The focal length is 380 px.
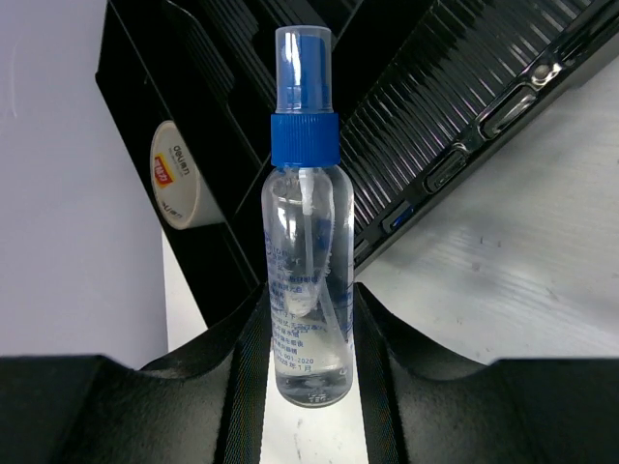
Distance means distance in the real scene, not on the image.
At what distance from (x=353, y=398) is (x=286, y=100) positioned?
0.699 feet

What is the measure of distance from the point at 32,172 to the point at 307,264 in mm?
406

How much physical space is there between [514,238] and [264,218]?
0.111 m

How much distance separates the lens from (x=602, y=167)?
0.139 m

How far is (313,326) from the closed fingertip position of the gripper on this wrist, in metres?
0.025

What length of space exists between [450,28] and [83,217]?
43.3 centimetres

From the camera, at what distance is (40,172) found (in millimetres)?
395

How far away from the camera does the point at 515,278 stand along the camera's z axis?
0.168 meters

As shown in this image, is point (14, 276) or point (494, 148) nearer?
point (494, 148)

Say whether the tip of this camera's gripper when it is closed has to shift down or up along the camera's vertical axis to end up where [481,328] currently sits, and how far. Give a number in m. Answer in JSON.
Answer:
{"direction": "down", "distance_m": 0.026}

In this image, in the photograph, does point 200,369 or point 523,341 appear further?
point 523,341

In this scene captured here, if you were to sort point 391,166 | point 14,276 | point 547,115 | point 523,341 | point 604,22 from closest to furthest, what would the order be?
point 604,22, point 547,115, point 523,341, point 391,166, point 14,276

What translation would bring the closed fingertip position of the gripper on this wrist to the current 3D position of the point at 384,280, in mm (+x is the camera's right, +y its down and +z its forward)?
(40, 7, 72)

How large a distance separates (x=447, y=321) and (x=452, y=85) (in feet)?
0.377

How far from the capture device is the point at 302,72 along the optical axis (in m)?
0.110

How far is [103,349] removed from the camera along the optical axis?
50.0cm

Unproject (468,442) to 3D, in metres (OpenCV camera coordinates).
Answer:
(0.018, 0.024, 0.044)

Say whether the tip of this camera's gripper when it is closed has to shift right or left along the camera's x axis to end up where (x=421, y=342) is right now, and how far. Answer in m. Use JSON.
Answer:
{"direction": "right", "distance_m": 0.025}

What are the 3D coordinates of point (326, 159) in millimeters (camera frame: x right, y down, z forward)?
(3, -24, 116)

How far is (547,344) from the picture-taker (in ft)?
0.536

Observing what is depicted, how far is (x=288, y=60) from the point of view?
110 millimetres

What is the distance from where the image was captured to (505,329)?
176mm

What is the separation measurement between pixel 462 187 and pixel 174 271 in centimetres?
35.9

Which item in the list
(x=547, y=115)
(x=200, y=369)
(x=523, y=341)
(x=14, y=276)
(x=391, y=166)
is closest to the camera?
(x=200, y=369)

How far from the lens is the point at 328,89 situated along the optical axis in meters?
0.116

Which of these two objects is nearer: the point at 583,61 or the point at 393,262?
the point at 583,61

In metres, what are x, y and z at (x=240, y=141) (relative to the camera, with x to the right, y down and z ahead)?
(-0.056, -0.071, 0.279)
